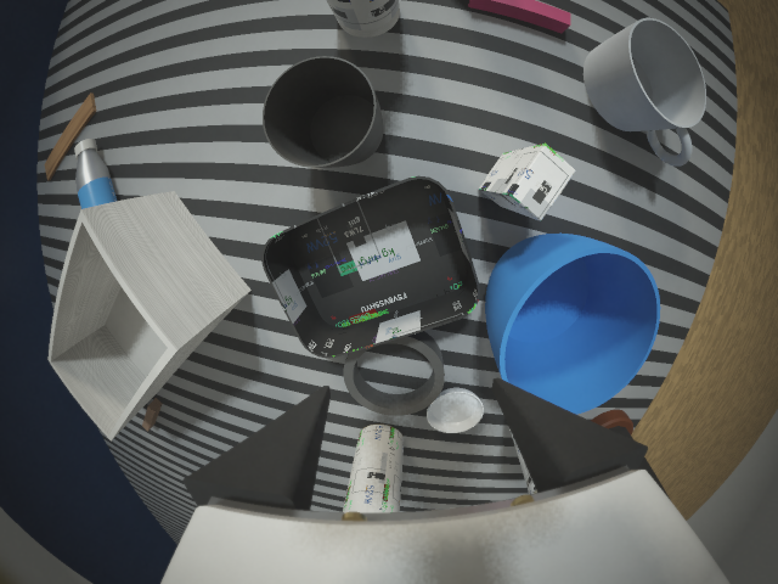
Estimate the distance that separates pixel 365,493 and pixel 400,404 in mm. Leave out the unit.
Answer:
96
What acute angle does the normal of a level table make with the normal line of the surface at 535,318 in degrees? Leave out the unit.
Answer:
0
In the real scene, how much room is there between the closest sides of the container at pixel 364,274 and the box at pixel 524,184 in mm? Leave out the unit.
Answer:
28
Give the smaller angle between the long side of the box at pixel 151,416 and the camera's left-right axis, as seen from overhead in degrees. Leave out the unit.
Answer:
48
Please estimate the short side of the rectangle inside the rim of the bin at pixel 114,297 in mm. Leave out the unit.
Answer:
122
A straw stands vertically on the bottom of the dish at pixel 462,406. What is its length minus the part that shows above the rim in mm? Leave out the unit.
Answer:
11
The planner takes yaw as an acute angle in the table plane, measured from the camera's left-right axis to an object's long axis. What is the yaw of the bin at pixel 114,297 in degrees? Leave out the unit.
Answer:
39
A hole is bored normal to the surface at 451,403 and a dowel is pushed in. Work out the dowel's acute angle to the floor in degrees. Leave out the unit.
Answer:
90
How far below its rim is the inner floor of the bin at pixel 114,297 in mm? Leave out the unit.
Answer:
112
